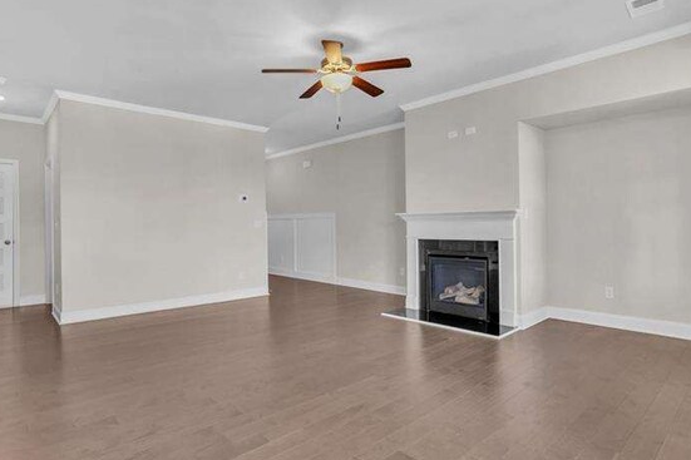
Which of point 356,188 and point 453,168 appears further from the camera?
point 356,188

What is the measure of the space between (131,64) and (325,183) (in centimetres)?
437

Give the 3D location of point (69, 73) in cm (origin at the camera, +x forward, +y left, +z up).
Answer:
(405, 289, 164)

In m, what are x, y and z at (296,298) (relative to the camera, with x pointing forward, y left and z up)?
(6.16, 0.78, -1.09)

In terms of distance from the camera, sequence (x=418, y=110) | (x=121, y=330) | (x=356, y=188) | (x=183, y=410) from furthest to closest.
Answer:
1. (x=356, y=188)
2. (x=418, y=110)
3. (x=121, y=330)
4. (x=183, y=410)

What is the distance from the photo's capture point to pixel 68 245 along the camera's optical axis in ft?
15.4

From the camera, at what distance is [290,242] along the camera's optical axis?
346 inches

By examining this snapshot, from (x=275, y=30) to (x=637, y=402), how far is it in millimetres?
3756

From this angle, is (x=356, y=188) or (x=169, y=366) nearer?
(x=169, y=366)

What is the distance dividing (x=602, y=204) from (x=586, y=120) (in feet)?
3.10

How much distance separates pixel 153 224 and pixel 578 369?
5.17m

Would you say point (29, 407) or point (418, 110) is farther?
point (418, 110)

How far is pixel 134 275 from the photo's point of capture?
17.0 ft

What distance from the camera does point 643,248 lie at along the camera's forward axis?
13.2 feet

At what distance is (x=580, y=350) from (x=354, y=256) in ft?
14.0

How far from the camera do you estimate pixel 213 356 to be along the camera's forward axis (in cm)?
347

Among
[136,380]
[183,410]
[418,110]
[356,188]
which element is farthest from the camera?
[356,188]

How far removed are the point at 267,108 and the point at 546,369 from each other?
453cm

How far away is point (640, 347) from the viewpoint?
3.56 metres

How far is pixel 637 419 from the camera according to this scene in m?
2.29

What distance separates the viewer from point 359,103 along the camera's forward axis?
5.32 metres

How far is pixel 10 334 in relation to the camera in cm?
422

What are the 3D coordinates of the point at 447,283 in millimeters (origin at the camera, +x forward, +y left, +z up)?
(4942, -1287, -682)
